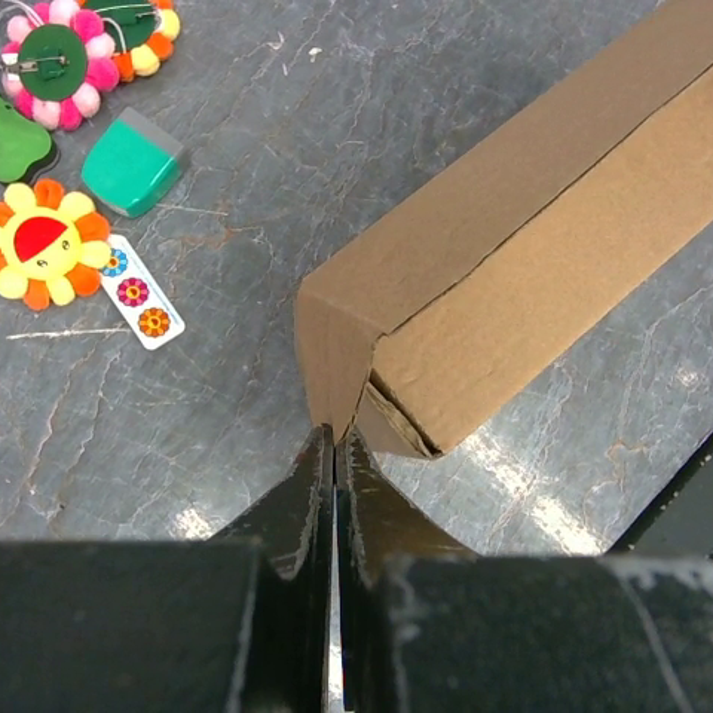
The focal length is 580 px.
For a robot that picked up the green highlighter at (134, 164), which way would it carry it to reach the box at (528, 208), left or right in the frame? right
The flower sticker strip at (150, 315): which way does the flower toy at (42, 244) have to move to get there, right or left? right
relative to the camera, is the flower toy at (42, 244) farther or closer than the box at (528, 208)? farther
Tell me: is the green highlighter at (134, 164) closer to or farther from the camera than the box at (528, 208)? farther
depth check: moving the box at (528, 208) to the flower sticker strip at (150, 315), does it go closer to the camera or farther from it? farther
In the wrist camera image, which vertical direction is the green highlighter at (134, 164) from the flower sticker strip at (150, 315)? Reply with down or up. up
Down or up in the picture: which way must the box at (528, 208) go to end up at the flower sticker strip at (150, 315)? down
